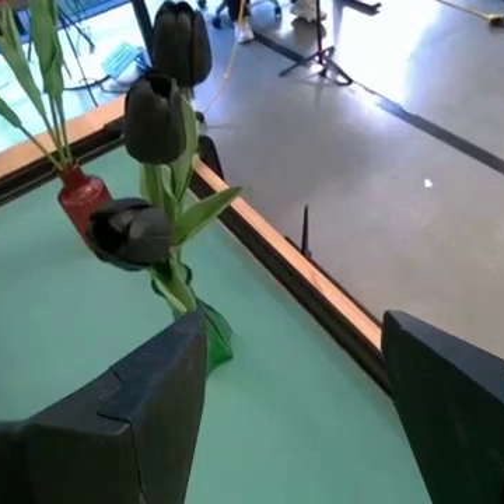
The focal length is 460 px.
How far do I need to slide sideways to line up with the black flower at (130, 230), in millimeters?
left: 64 mm
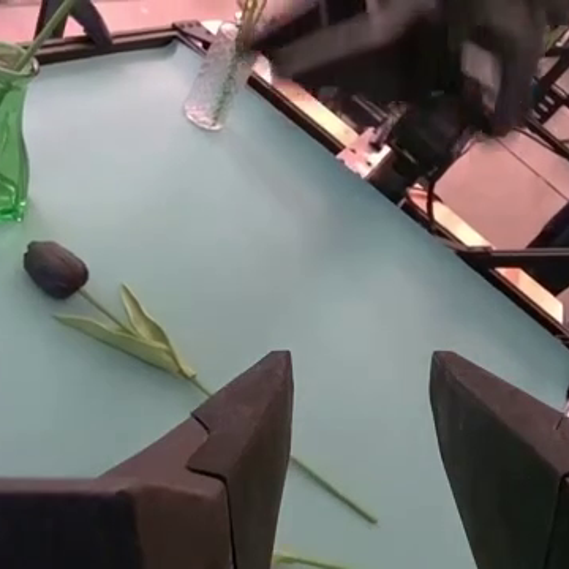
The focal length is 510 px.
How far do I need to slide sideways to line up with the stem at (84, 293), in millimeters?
left: 194 mm
